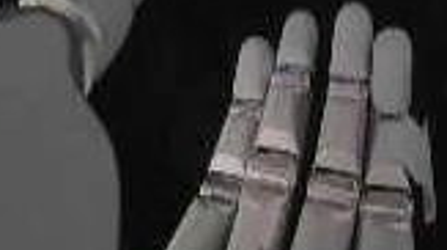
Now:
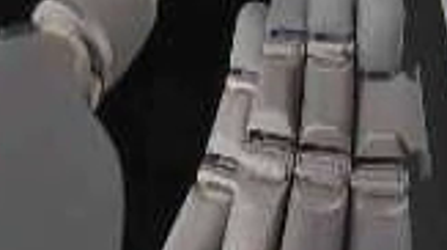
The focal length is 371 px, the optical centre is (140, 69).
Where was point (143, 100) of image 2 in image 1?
out of view
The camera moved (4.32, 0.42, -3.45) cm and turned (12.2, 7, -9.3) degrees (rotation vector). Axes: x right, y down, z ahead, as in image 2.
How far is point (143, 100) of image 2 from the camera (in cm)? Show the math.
Same point in image 1: out of view, so can't triangulate
Estimated depth ≈ 66.0 cm
